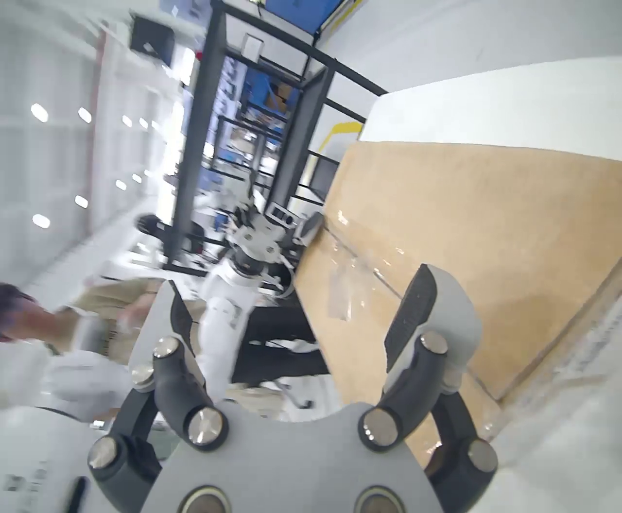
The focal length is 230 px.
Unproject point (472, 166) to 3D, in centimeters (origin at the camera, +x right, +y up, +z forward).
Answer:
(11.5, 6.1, 15.4)

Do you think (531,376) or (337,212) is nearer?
(531,376)

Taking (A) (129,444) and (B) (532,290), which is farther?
(B) (532,290)

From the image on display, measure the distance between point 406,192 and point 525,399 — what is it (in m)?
0.164

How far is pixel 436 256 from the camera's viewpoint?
16.7cm

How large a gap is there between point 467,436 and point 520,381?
0.236ft

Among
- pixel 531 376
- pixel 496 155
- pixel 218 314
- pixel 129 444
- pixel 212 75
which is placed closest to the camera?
pixel 129 444

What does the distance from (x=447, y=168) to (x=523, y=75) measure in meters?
0.260

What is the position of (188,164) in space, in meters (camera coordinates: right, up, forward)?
(-0.354, 0.274, 0.698)

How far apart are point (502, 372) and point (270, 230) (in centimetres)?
31.5

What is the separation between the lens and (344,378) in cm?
23.4

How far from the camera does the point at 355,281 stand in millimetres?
250

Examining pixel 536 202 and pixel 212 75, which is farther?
pixel 212 75

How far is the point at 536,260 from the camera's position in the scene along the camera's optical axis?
0.362ft

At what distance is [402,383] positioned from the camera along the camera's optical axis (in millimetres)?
64

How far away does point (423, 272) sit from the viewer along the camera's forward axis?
86mm

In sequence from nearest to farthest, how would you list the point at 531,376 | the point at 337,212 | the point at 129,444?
1. the point at 129,444
2. the point at 531,376
3. the point at 337,212

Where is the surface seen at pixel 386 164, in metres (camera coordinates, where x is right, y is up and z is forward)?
(0.086, 0.095, 0.242)

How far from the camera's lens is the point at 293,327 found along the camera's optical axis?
3.458ft

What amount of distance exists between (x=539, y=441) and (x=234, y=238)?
1.373ft

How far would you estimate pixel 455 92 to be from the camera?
366 millimetres

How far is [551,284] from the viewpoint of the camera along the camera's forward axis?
10.3 cm

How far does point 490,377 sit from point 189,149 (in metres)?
0.806
